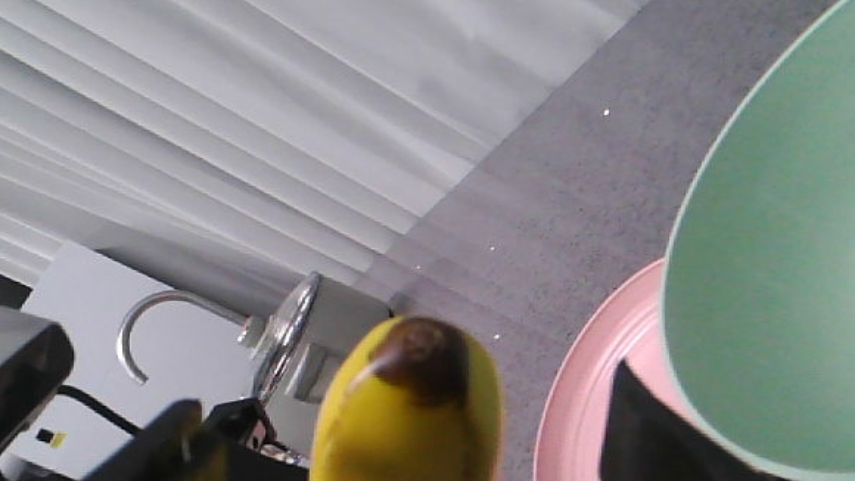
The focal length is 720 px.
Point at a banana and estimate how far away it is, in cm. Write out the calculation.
Location: (406, 441)
Endpoints: (311, 462), (494, 480)
Apparent size = √((494 − 311)² + (480 − 462)²) = 184 px
True size ≈ 3.4 cm
Distance from the camera = focal length × true size / apparent size = 720 × 3.4 / 184 = 13.3 cm
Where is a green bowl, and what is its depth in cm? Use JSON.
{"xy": [767, 279], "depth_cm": 30.9}
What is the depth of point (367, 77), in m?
1.012
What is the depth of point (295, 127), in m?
1.171
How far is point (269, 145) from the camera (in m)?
1.237
